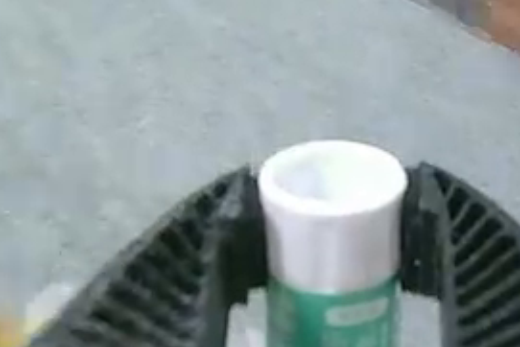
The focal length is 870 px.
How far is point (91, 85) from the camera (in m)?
0.54
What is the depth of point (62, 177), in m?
0.49
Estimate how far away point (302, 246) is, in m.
0.12
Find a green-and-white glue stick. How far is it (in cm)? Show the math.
Pixel: (332, 346)
Opposite edges: (267, 328), (398, 328)
Apparent size = 398 − 267 = 131 px
True size ≈ 1.9 cm
Distance from the camera = focal length × true size ÷ apparent size = 870 × 1.9 ÷ 131 = 12.6 cm
